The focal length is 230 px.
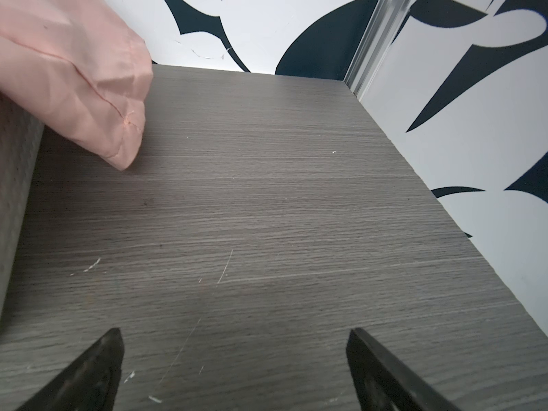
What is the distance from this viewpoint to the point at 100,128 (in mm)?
140

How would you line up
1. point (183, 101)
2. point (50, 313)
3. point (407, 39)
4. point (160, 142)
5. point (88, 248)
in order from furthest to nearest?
point (407, 39) → point (183, 101) → point (160, 142) → point (88, 248) → point (50, 313)

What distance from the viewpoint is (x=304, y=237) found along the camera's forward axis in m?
0.204

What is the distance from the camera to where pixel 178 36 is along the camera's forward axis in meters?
0.336

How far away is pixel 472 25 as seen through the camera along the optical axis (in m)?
0.318

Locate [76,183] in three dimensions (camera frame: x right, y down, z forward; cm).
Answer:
(-17.1, -1.8, 17.7)

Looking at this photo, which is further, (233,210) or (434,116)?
(434,116)

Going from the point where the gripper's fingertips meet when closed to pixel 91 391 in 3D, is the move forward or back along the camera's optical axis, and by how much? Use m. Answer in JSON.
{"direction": "back", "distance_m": 0.028}

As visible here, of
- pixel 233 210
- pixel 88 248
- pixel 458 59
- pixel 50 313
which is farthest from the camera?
pixel 458 59

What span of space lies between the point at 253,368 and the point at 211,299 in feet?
0.148

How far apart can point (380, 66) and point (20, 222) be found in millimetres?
521

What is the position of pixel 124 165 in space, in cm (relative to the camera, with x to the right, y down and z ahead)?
(-11.8, -3.0, 16.7)

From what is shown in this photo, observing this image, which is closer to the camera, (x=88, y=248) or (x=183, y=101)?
(x=88, y=248)

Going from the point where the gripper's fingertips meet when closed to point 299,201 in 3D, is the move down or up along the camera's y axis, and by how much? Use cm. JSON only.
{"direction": "up", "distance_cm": 5.4}

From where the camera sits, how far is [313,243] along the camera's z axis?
0.203 m

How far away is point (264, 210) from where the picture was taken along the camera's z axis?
210 millimetres

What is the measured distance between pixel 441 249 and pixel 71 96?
1.028 ft

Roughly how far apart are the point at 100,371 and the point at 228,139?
0.755 feet

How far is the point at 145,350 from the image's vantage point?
0.124 m

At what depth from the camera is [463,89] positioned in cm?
32.7

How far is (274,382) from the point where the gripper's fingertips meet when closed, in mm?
60

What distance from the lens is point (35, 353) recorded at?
4.30 inches

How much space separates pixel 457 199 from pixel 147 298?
0.380 m

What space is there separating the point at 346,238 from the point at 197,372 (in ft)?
0.501

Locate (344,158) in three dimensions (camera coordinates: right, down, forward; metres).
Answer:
(0.083, -0.053, 0.295)

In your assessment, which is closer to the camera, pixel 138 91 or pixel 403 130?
pixel 138 91

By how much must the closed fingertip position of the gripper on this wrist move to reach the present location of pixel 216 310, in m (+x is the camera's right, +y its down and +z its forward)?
(-0.024, 0.014, 0.054)
